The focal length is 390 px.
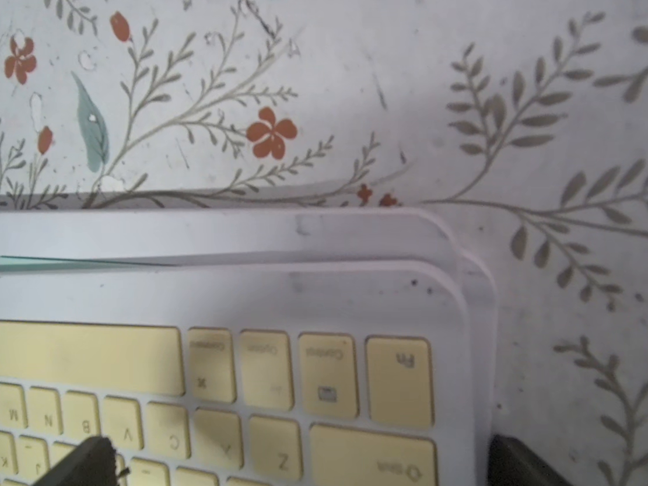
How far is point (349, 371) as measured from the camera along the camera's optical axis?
102 mm

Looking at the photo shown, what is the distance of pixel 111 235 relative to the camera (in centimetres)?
12.6

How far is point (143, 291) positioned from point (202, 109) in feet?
0.181

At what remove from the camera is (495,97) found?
93 mm

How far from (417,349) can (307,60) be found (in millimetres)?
75

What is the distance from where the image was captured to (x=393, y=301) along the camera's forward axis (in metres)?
0.099

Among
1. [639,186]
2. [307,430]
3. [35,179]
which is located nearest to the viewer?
[639,186]

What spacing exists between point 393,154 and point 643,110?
0.169 ft

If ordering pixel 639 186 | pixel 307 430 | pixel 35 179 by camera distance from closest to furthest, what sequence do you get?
pixel 639 186 < pixel 307 430 < pixel 35 179

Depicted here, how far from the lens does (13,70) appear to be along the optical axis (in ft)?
0.453

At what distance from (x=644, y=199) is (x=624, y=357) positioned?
33 millimetres

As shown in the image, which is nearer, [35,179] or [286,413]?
[286,413]

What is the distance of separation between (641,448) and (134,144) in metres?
0.155

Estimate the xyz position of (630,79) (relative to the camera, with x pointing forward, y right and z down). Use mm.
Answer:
(85, 64, -32)

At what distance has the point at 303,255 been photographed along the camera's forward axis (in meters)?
0.109

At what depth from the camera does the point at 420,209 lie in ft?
0.326

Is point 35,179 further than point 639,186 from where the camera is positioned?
Yes

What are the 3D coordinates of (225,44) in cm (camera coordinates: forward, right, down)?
(11.2, -2.9, -5.4)

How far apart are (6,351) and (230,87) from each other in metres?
0.123

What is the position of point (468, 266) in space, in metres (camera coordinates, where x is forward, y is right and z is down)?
(0.098, 0.035, 0.005)

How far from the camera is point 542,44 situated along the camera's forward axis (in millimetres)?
89

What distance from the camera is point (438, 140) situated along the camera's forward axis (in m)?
0.098

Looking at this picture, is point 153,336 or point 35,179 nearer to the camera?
point 153,336
